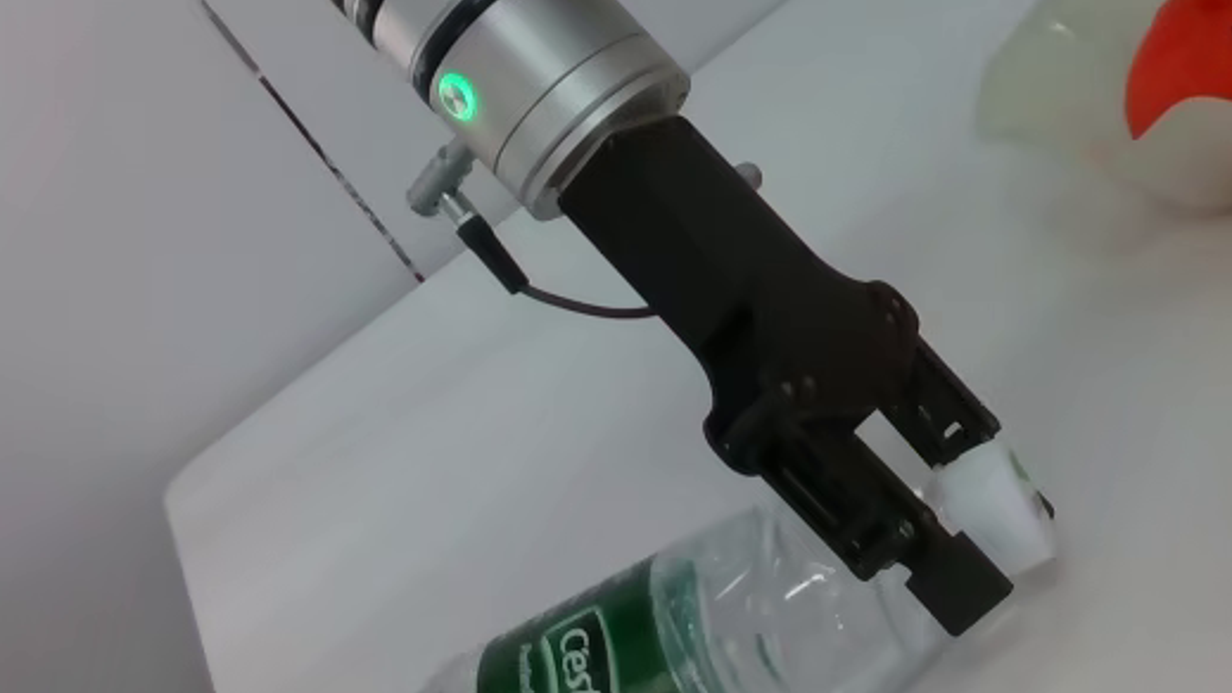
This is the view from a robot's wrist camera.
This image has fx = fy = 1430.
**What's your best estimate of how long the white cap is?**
31 mm.

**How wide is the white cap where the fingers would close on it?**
20 mm.

